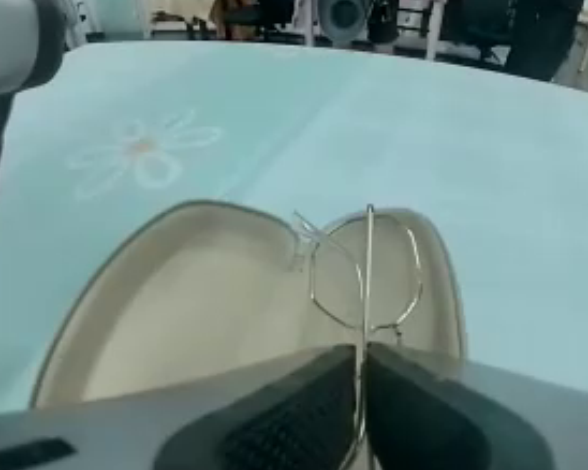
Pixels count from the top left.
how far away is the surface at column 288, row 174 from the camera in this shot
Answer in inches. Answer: roughly 10.2 inches
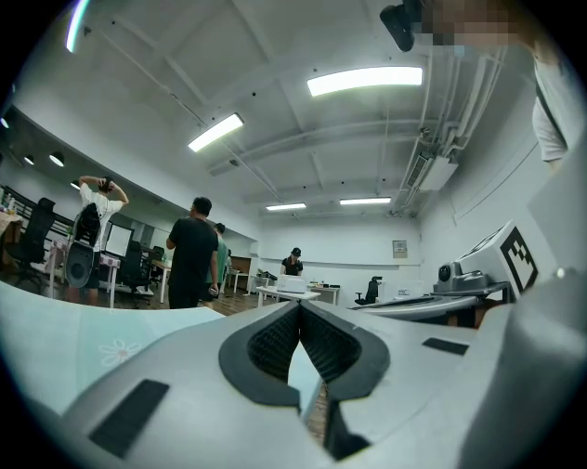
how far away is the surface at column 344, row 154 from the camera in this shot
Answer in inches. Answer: roughly 104.5 inches
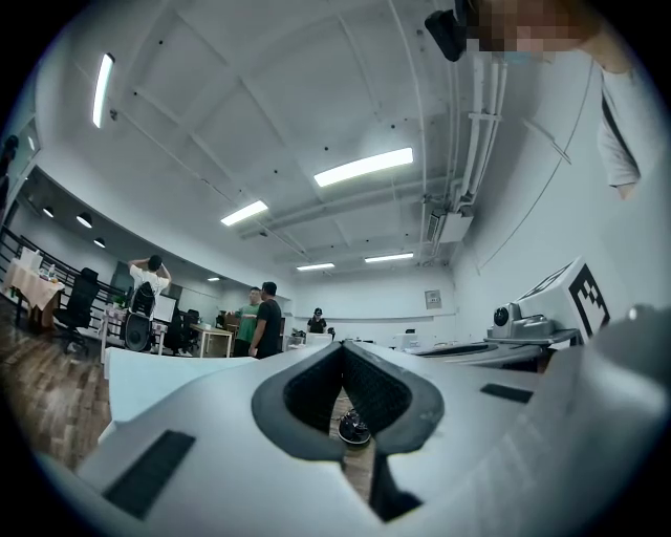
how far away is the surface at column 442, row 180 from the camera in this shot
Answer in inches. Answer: roughly 89.0 inches
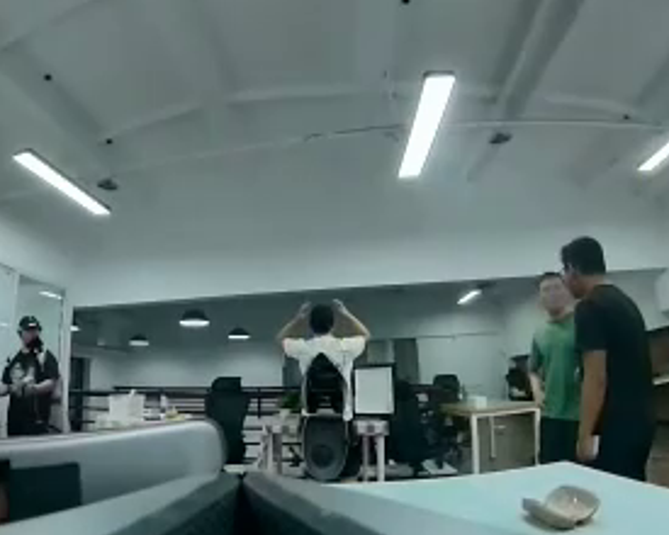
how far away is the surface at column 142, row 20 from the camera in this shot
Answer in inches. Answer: roughly 89.9 inches
